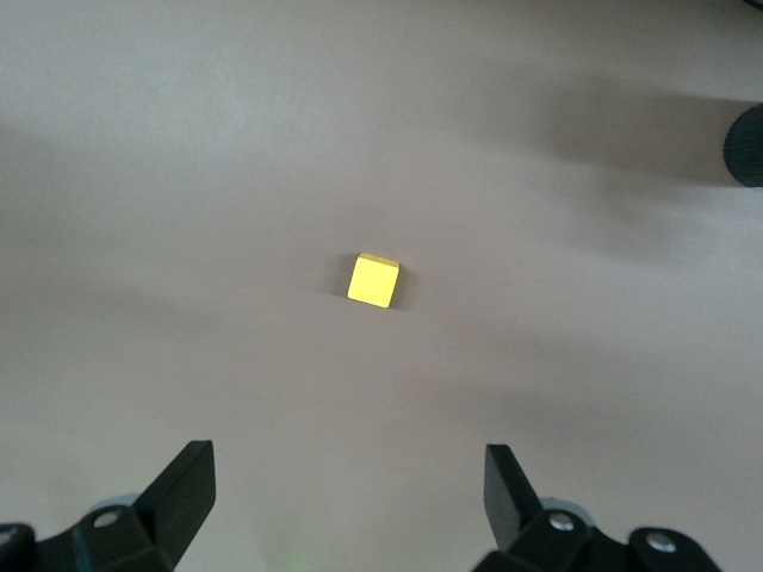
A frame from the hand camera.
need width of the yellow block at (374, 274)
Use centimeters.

Width-wise, the yellow block at (374, 274) comes in at 4.8 cm.

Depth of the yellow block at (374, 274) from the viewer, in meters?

The distance between the lens and the yellow block at (374, 274) is 0.533 m.

